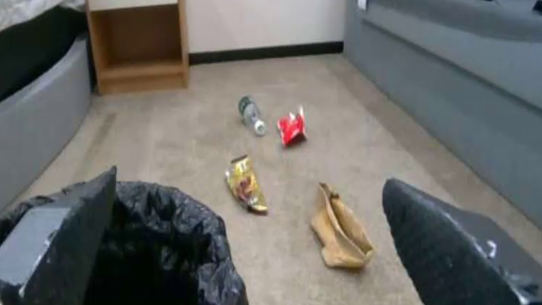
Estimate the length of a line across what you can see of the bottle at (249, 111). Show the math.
True size ~ 13.9 cm
Endpoints: (243, 97), (259, 135)
Apparent size = sqrt((259 - 243)**2 + (135 - 97)**2) = 41 px
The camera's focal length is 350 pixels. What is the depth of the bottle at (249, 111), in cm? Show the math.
Depth = focal length * true size / apparent size = 350 * 13.9 / 41 = 118.7 cm
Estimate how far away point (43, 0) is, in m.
1.117
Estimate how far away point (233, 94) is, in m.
1.489
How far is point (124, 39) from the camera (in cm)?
173.7
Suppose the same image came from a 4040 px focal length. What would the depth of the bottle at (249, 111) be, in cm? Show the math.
Depth = focal length * true size / apparent size = 4040 * 13.9 / 41 = 1369.7 cm
